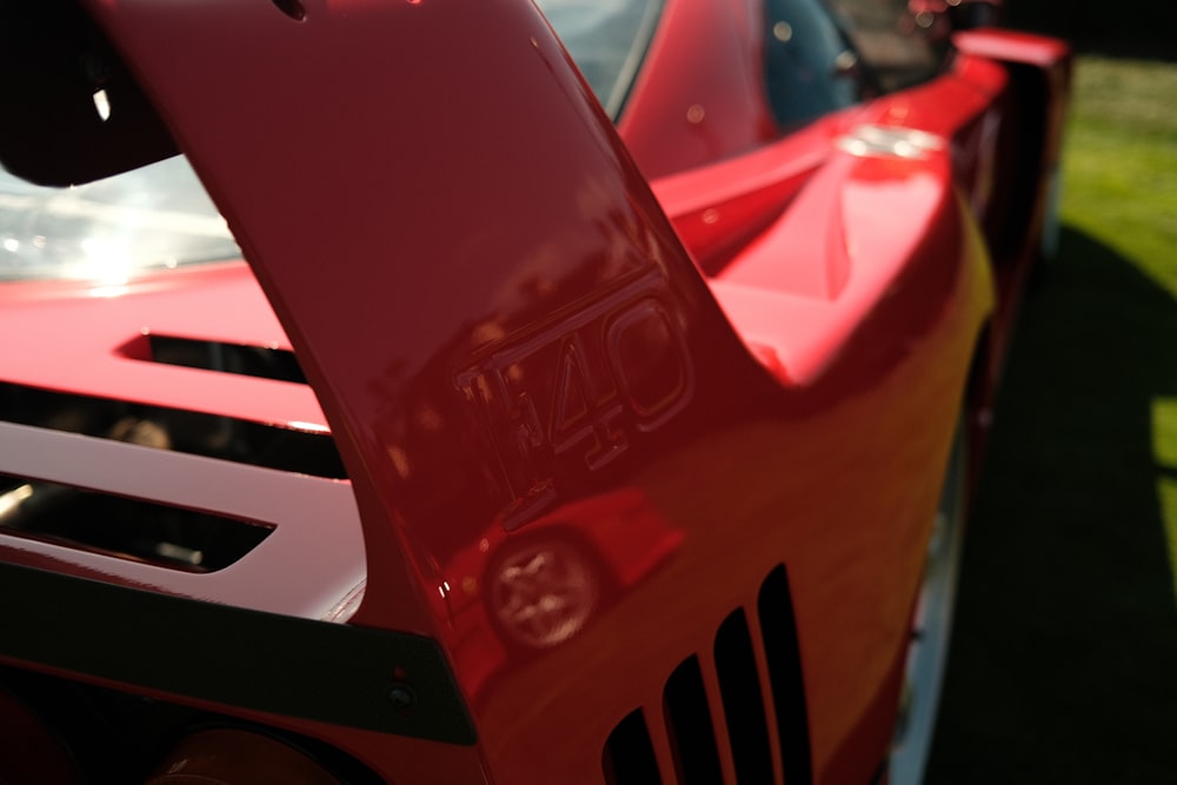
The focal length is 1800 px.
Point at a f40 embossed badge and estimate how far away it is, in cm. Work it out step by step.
Location: (579, 390)
Opposite edges: (499, 458), (671, 307)
Span in pixels = √((671 − 499)² + (458 − 307)²) = 229 px
Actual span ≈ 16.0 cm
Depth = focal length × actual span / span in pixels = 1800 × 16.0 / 229 = 125.8 cm
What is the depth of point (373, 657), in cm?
116.4
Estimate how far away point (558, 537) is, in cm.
122.7
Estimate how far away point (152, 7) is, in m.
1.114
